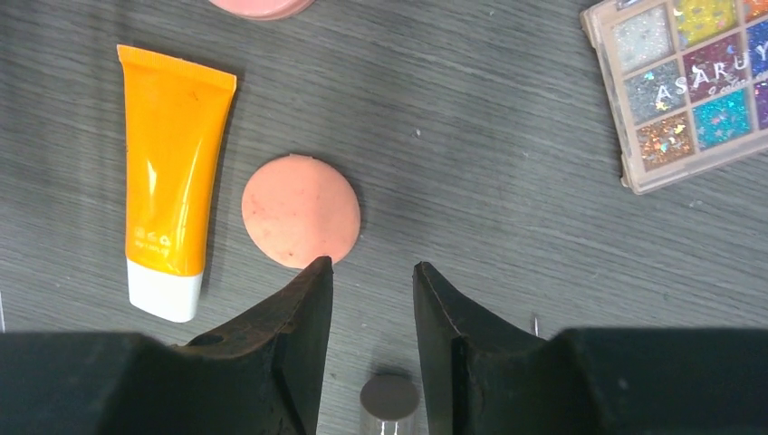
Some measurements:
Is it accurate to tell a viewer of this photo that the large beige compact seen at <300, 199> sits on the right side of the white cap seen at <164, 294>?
yes
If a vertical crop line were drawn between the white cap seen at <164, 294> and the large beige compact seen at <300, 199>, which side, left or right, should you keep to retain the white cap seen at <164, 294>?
left
